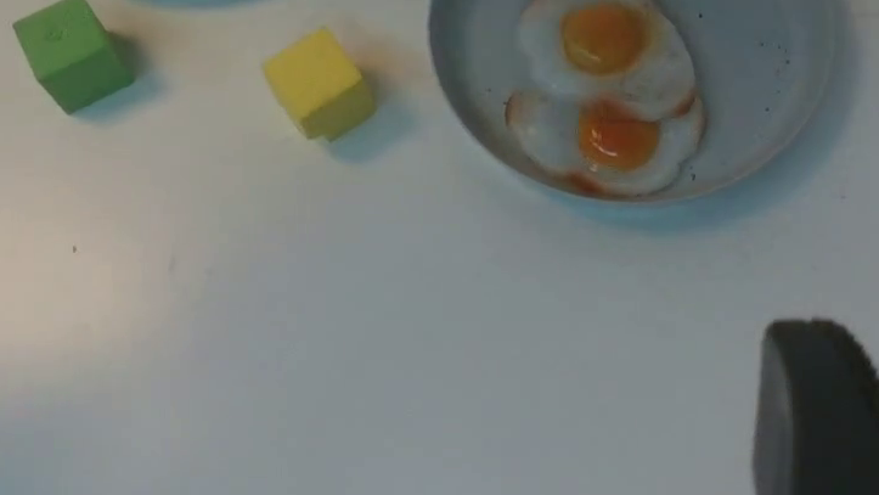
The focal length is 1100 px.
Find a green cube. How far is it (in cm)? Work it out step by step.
Position in the image: (80, 69)
Edge pixels: (50, 7), (96, 100)
Span in the image = √((96 − 50)² + (100 − 7)²) = 104 px
True span ≈ 4.8 cm
Distance from the camera = focal length × true span / span in the image = 1100 × 4.8 / 104 = 50.8 cm
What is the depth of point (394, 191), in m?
0.50
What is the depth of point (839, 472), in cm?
8.7
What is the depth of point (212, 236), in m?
0.50
